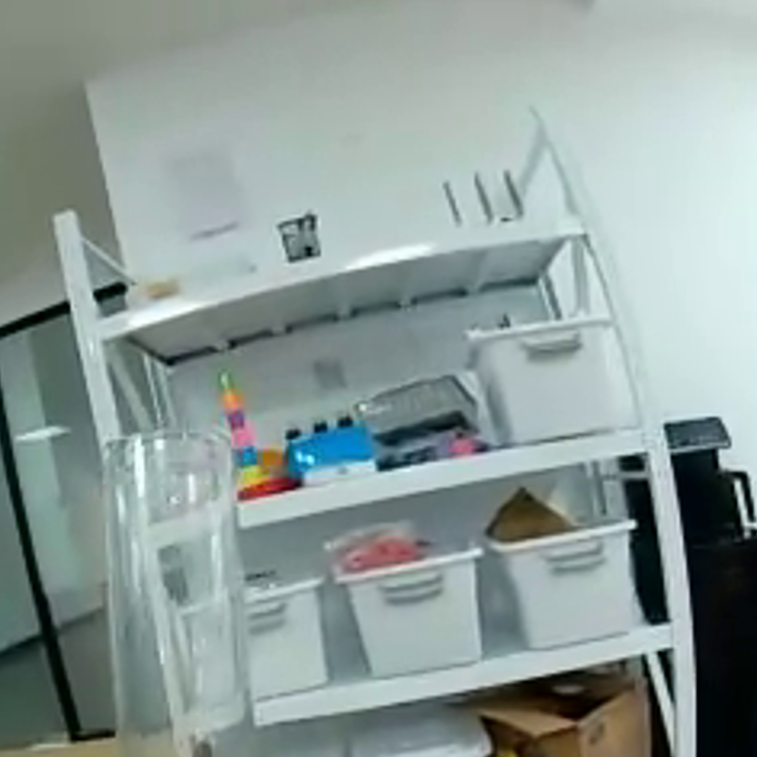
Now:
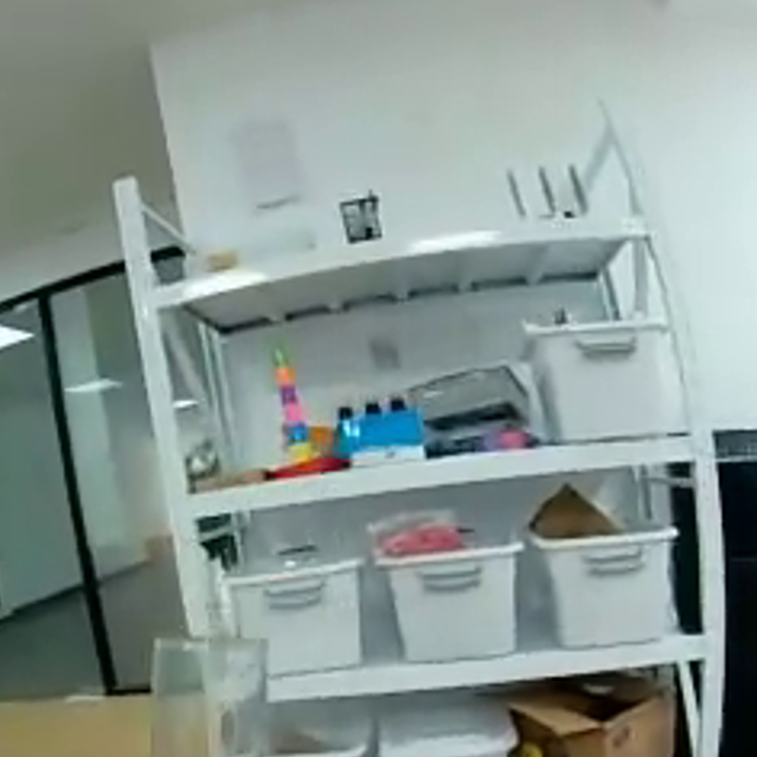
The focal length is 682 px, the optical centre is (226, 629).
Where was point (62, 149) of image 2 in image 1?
[0, 192]
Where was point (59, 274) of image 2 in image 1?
[2, 319]
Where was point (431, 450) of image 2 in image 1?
[382, 464]
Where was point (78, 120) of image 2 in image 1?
[15, 161]
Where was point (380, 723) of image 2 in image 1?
[351, 742]
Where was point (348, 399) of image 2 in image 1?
[295, 421]
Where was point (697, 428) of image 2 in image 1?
[648, 420]
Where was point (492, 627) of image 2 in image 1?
[457, 634]
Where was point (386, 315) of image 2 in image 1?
[329, 336]
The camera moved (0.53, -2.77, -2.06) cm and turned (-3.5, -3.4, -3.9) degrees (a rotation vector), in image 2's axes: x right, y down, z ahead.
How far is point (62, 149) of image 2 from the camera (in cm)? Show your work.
Same point in image 1: (0, 192)
Lens distortion: too large to triangulate
Depth ≈ 246.1 cm
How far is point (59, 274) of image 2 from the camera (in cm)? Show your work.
Same point in image 1: (2, 319)
Lens distortion: too large to triangulate
Depth ≈ 316.0 cm
